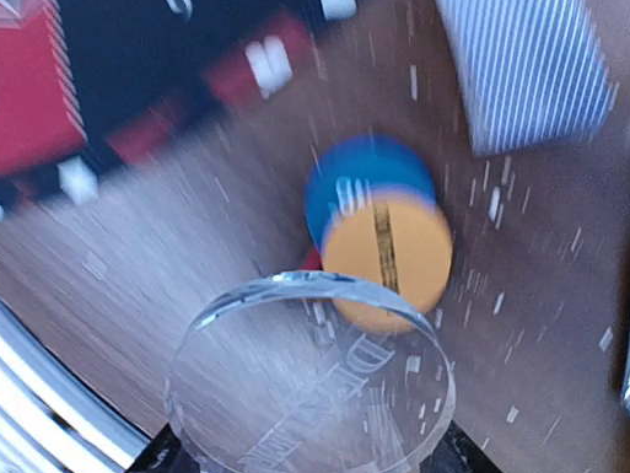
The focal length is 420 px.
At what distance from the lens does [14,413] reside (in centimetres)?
17.4

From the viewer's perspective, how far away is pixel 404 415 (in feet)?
0.254

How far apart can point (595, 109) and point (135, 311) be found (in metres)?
0.215

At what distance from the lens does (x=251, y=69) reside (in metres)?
0.158

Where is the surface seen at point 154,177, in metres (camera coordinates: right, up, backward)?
(-0.067, 0.024, -0.164)

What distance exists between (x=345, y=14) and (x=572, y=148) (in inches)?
4.82

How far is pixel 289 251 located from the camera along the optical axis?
0.559ft

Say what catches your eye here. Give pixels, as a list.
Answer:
- clear round plastic disc [311,383]

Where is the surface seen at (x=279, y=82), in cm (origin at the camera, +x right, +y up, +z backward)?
(-1.4, 6.1, -15.9)

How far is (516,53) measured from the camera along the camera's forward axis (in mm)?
141

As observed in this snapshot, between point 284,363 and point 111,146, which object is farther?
point 111,146

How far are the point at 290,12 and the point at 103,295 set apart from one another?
0.147 metres

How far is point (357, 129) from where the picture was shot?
0.166 metres

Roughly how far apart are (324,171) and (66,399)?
0.169 metres

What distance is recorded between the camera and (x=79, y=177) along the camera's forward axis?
6.31 inches

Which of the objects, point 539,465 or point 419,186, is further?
point 539,465

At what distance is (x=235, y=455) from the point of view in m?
0.078

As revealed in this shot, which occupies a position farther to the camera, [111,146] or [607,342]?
[607,342]
